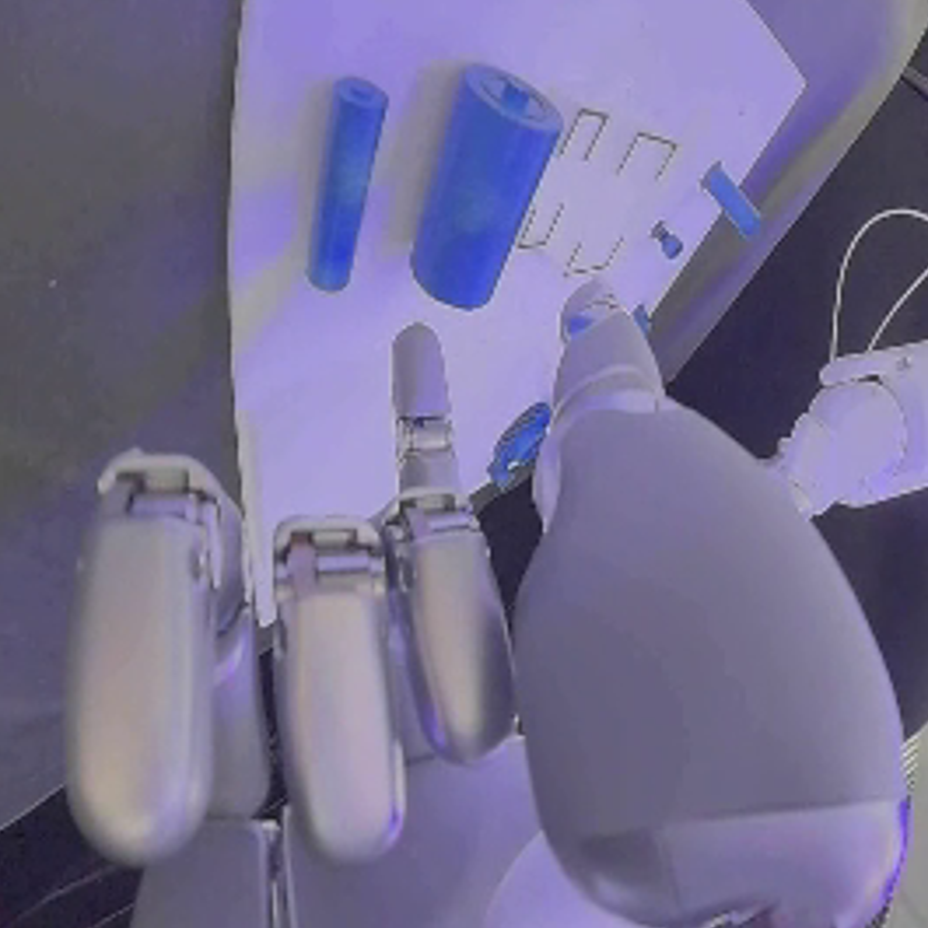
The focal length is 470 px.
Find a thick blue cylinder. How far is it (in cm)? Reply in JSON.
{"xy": [499, 141], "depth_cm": 12.1}
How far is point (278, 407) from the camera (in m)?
0.170
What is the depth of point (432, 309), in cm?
19.9
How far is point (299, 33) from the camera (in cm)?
8.4
